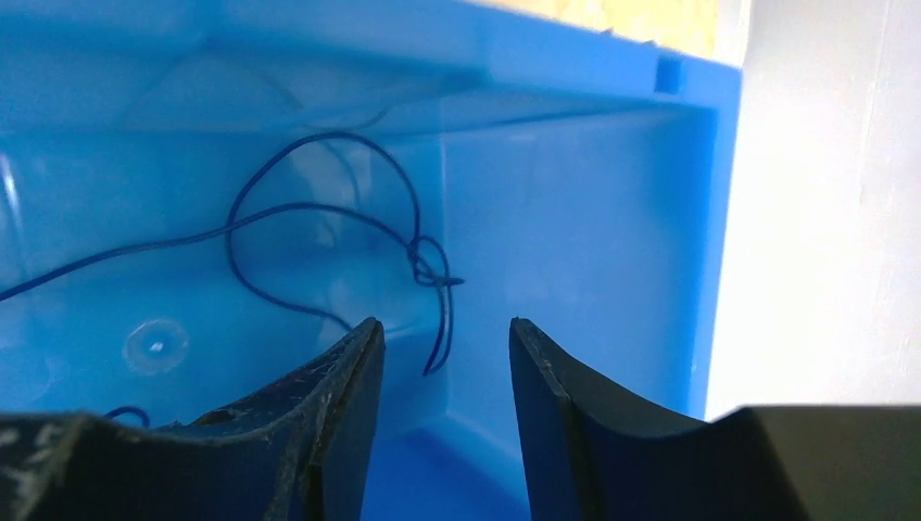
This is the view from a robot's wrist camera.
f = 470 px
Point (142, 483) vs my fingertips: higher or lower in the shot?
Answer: lower
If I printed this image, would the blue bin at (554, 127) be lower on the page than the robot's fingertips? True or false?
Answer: false
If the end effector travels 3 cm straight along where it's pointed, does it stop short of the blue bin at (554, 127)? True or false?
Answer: true
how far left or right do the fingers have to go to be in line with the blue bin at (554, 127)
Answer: 3.3 cm to the right
